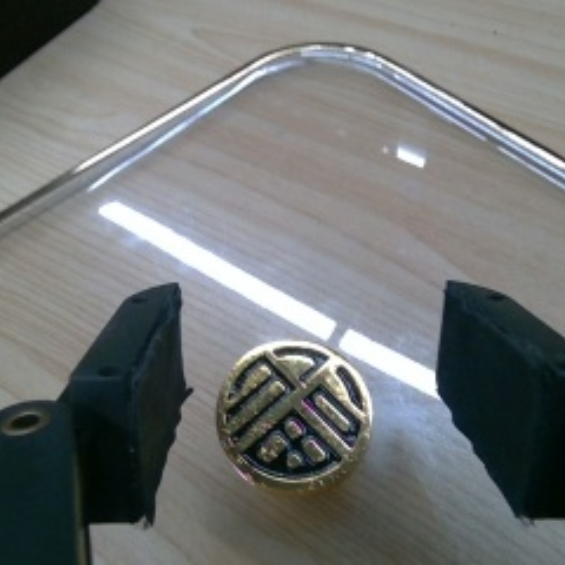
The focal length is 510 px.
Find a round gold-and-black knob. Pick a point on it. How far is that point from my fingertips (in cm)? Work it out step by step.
Where the fingertips would meet: at (308, 312), depth ≈ 11.2 cm
Round gold-and-black knob: at (295, 413), depth ≈ 10.9 cm
Ahead = object depth − fingertip depth = 10.9 − 11.2 = -0.3 cm
Right of the fingertips ≈ -0.3 cm
Down from the fingertips ≈ 2.1 cm
Straight-line distance = √(ahead² + right² + down²) = √((-0.3)² + (-0.3)² + 2.1²) = 2.1 cm
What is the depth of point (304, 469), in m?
0.10
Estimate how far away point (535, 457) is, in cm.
7.1
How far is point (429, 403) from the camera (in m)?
0.14
